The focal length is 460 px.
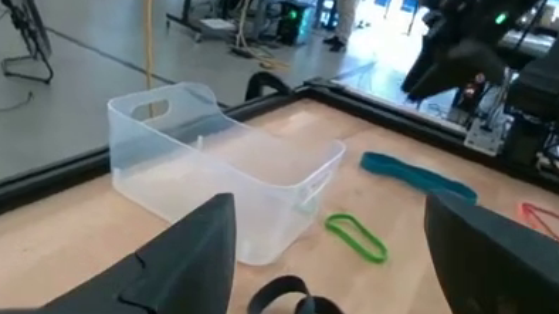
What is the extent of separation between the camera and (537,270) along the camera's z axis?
0.067 m

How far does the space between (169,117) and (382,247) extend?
249mm

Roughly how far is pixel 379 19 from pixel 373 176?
14.027ft

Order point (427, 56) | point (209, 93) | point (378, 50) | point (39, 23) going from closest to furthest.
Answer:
point (209, 93) → point (427, 56) → point (39, 23) → point (378, 50)

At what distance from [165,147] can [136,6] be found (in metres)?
5.279

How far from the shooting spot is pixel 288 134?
65.2 cm

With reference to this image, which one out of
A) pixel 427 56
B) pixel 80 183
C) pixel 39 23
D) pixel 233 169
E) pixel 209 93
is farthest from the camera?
pixel 39 23

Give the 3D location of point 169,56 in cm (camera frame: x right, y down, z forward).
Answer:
(-90.9, -83.6, 376.6)

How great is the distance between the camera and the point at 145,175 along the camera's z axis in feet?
1.279

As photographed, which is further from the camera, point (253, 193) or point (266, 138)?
point (266, 138)

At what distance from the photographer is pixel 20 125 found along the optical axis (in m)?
2.204

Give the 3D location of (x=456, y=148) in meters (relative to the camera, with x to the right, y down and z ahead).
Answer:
(0.281, -0.014, 0.726)

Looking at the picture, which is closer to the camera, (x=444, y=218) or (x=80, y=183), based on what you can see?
(x=444, y=218)

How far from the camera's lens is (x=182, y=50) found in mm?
4031

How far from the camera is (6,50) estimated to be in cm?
305.3

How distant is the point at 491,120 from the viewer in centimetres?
73.2

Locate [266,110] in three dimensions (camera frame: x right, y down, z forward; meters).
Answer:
(-0.021, -0.073, 0.707)

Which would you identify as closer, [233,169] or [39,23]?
[233,169]

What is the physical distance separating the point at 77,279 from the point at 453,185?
0.465 meters

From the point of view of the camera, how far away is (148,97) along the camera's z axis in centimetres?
45.3

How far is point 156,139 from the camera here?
0.367m

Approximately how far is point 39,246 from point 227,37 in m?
4.484

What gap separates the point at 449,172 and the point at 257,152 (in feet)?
0.930
